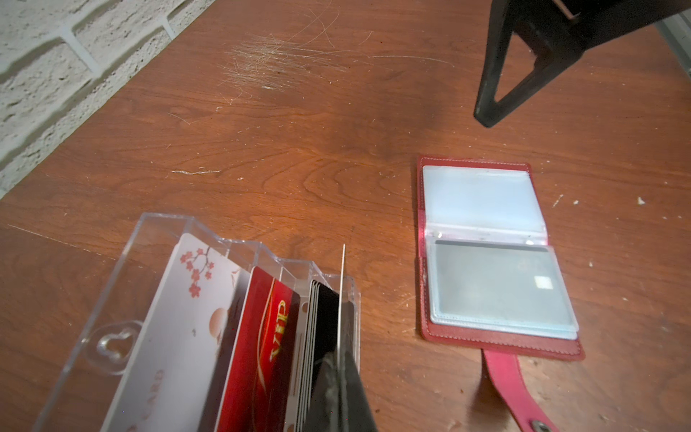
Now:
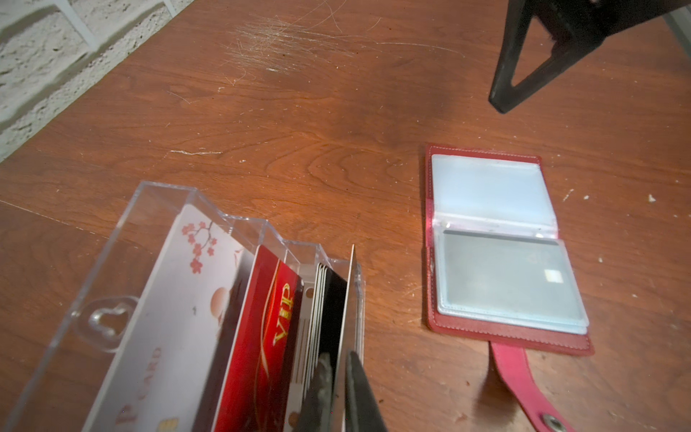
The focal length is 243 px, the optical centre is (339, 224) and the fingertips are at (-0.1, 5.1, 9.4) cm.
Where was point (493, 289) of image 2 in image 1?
[484, 297]
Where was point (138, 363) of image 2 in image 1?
[142, 385]
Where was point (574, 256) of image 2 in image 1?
[565, 261]
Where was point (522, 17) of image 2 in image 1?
[502, 36]
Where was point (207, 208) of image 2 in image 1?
[204, 235]
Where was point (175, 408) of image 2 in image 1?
[177, 425]
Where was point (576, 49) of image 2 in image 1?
[556, 64]
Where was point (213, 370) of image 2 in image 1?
[212, 387]
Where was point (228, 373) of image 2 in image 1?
[226, 389]
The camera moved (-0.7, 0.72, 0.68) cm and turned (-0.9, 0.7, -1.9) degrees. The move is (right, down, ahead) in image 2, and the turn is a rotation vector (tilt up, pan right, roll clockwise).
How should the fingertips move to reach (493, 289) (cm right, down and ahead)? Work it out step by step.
Match in image 1: (484, 297)
Lens distortion: small
Corrected for the turn = (484, 297) rotated by (0.9, -0.7, 1.9) degrees = (477, 297)
Parallax in x = 477 − 493 = -16 px
Pixels from centre = 477 − 339 = 138 px
Depth = (focal length × move right − pixels from centre × move ahead) / parallax = (243 × (-0.7) − 138 × 0.68) / (-16) = (-170.1 − 93.84) / (-16) = -263.94 / (-16) = 16.5 cm
Right of the camera ≈ 10.5 cm
Down from the camera ≈ 4.1 cm
Offset = (right, down, depth) − fingertips = (10.5, 4.1, 16.5) − (-0.1, 5.1, 9.4) = (10.6, -1.0, 7.1) cm
Between the fingers? no
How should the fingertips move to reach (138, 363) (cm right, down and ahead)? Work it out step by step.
Match in image 1: (142, 385)
Lens distortion: small, but non-square pixels can throw off triangulation
Estimated depth ≈ 7.7 cm
Right of the camera ≈ -6.4 cm
Down from the camera ≈ 4.1 cm
Offset = (right, down, depth) − fingertips = (-6.4, 4.1, 7.7) − (-0.1, 5.1, 9.4) = (-6.3, -1.0, -1.7) cm
Between the fingers? no
